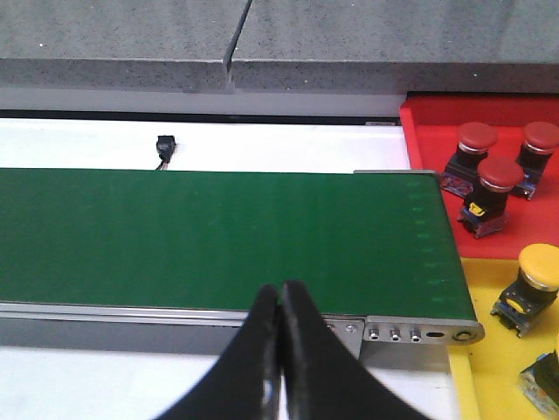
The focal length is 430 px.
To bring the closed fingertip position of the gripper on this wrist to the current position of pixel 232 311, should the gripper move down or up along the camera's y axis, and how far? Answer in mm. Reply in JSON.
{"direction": "down", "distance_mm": 48}

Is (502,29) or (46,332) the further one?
(502,29)

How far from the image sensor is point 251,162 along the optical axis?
1.736 ft

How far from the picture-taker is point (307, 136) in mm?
560

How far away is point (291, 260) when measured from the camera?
33.8 cm

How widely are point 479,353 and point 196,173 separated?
28.9cm

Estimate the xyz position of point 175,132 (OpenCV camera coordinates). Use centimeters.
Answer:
(-13.7, -9.0, 57.8)

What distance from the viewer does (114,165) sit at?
21.13 inches

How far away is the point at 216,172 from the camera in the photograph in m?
0.41

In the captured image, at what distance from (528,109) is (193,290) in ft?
1.51

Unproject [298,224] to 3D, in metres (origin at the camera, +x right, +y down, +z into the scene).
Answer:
(0.018, 0.021, 0.363)

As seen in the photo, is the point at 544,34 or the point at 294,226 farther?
the point at 544,34

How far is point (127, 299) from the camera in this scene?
1.050ft

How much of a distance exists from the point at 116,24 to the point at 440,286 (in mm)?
532

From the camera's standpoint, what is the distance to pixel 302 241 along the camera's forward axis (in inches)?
13.80

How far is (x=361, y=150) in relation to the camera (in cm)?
53.6

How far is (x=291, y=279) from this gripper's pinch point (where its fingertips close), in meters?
0.21

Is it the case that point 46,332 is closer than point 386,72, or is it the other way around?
point 46,332

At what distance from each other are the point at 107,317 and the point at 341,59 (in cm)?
37.0

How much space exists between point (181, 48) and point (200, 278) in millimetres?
329

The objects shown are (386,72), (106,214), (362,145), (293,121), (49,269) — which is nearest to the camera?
(49,269)

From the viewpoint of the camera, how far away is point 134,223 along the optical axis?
37.1 centimetres

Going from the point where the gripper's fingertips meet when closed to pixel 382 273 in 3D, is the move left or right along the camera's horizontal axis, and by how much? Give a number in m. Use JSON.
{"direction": "right", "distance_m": 0.077}

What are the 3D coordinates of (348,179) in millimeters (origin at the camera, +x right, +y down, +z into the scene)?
(67, -19, 397)

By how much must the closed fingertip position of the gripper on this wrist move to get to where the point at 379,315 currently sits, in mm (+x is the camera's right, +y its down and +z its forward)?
(68, 48, 185)

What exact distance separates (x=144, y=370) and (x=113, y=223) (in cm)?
12.5

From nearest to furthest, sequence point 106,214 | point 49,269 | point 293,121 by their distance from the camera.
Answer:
1. point 49,269
2. point 106,214
3. point 293,121
